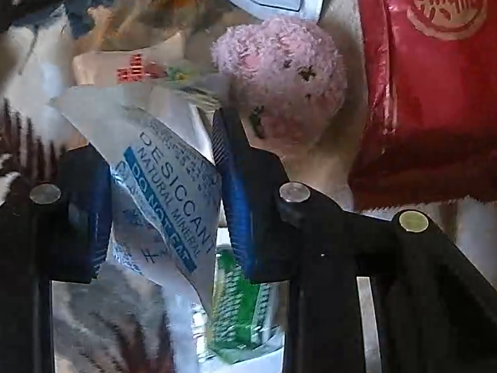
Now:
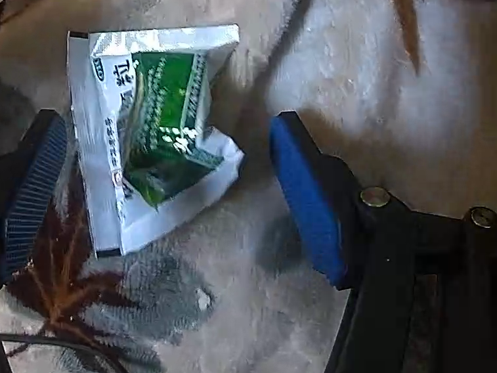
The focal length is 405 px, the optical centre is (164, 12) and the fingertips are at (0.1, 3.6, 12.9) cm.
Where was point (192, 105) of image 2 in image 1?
[262, 309]
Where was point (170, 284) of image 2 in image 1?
out of view
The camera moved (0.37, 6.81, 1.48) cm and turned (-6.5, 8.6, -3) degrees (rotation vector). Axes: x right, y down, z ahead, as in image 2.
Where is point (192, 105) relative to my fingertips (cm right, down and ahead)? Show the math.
Same point in image 1: (262, 309)
Lens distortion: too large to triangulate
Depth by eye ~ 11.1 cm
Right of the camera = (x - centre x) * depth / focal length = (192 - 164) * 11.1 / 405 = 0.8 cm
Down from the camera = (y - centre y) * depth / focal length = (105 - 12) * 11.1 / 405 = 2.5 cm
Offset = (right, down, depth) - fingertips = (0.8, 2.5, 11.1) - (0.1, 3.6, 12.9) = (0.7, -1.1, -1.8) cm
Between the fingers? maybe
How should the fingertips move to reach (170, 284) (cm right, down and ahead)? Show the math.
Same point in image 1: out of view, so can't triangulate
Depth by eye ~ 11.5 cm
Right of the camera ~ 0.2 cm
Down from the camera ~ 9.2 cm
Offset = (right, down, depth) - fingertips = (0.2, 9.2, 11.5) - (0.1, 3.6, 12.9) = (0.1, 5.6, -1.4) cm
Between the fingers? no
